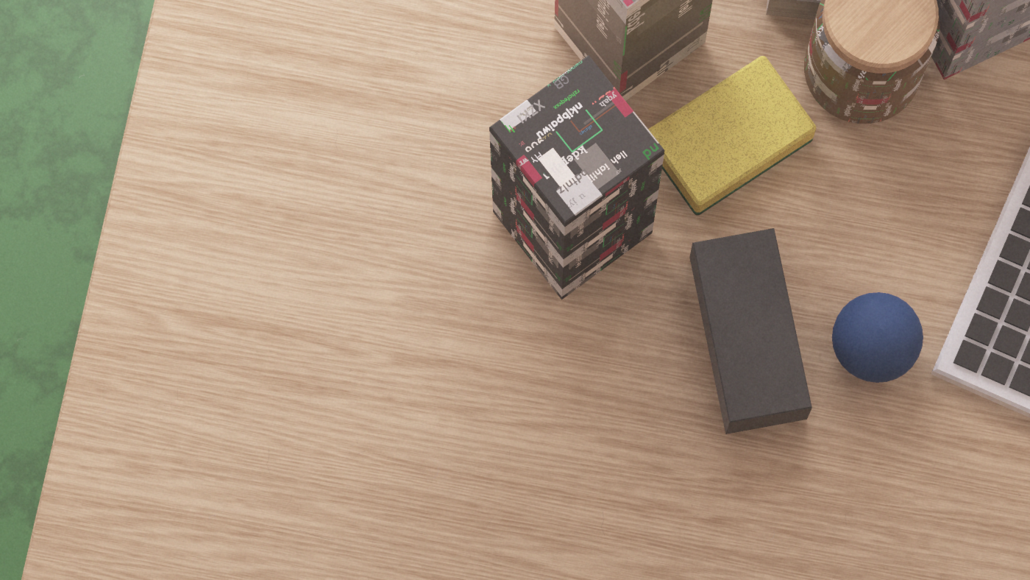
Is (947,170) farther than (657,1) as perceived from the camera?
Yes

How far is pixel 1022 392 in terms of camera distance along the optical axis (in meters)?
1.934

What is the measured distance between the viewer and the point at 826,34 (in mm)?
1896

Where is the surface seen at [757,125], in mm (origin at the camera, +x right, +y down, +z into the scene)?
(155, -105, 1964)

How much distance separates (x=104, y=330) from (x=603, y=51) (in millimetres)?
364

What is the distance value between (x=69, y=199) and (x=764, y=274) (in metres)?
0.909

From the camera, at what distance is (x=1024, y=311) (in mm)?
1945

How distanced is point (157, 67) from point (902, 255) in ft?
1.631

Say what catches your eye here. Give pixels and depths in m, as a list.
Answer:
- sponge (732, 135): 1.963 m
- box (750, 331): 1.921 m

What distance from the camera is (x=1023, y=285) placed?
6.394 ft

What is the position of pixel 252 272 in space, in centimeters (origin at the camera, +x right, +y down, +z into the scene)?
(-16.8, -1.1, 197.1)

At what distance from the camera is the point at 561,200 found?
1.784 meters

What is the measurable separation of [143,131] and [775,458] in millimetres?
459

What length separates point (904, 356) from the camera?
6.261 feet

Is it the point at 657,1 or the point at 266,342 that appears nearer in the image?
the point at 657,1

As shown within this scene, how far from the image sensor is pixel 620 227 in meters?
1.893

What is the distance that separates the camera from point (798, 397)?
1.911 m
